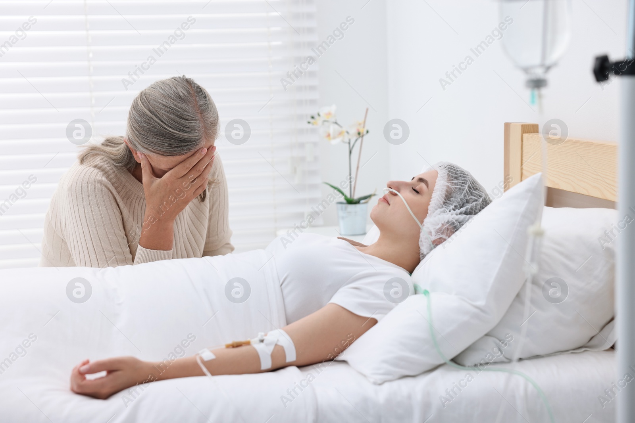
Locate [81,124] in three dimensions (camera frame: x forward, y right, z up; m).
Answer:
(2.38, -1.15, 0.42)

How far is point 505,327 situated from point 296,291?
46 cm

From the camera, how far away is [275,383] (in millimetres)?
890

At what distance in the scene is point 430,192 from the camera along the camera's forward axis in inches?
51.1

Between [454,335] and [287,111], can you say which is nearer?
[454,335]

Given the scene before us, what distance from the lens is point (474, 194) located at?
1.28 meters

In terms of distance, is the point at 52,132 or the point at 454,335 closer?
the point at 454,335

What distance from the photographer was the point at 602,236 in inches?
39.6

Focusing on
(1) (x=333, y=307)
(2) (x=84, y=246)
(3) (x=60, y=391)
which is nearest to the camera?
(3) (x=60, y=391)

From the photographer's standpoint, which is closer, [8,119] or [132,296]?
[132,296]

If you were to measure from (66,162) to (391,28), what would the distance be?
1740 mm

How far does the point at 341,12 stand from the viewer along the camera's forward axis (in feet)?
8.18

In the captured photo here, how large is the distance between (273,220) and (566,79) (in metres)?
1.63

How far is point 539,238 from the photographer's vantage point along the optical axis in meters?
0.64

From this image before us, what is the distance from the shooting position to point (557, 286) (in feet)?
3.28

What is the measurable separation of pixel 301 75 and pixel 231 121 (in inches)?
16.9

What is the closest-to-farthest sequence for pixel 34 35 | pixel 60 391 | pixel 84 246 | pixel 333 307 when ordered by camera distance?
1. pixel 60 391
2. pixel 333 307
3. pixel 84 246
4. pixel 34 35

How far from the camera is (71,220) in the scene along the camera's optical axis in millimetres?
1404

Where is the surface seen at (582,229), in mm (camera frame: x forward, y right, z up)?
(1033, 561, -39)

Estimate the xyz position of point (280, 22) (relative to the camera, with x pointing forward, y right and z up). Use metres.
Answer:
(2.45, -0.18, 0.95)

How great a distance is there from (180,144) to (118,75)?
1.26 metres

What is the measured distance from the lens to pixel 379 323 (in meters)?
1.03

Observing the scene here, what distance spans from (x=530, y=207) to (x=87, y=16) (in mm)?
2230
